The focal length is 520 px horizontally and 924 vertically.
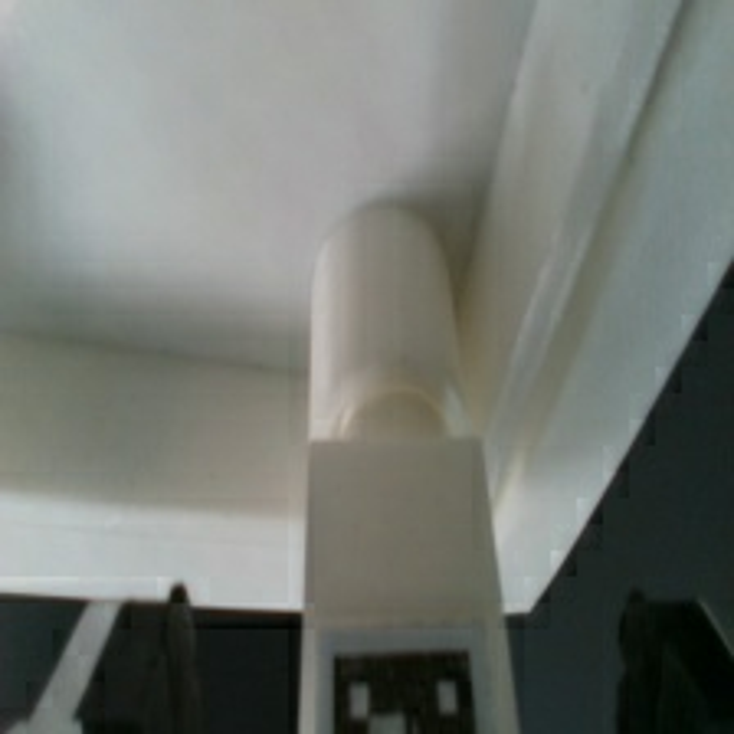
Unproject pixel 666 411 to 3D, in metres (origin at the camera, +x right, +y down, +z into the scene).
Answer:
(0.087, 0.008, 0.153)

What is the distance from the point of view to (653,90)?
7.4 cm

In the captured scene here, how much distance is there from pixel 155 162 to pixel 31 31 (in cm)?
2.4

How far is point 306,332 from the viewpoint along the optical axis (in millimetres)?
128

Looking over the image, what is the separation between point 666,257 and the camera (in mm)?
87

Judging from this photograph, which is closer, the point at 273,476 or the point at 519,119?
the point at 519,119

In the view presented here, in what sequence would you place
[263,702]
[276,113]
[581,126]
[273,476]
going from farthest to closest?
1. [263,702]
2. [273,476]
3. [276,113]
4. [581,126]

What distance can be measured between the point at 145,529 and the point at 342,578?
6.0 cm

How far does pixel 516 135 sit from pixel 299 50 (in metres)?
0.042

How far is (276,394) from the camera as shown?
13.1 centimetres

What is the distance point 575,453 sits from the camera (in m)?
0.112

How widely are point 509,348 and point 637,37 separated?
3.8 cm

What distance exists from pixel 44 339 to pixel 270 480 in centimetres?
5.7

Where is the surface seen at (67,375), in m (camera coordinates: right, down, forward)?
(-0.071, 0.002, 0.122)

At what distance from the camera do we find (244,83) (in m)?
0.098

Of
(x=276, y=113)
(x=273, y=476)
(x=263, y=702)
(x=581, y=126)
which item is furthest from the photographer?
(x=263, y=702)

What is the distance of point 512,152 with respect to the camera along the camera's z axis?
102 millimetres

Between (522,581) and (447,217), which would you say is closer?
(447,217)

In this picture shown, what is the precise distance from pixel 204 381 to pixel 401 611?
2.77 inches

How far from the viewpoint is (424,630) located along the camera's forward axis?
0.254ft

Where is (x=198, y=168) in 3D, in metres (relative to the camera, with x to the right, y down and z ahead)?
(-0.035, -0.022, 0.105)

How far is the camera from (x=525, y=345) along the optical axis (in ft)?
0.317
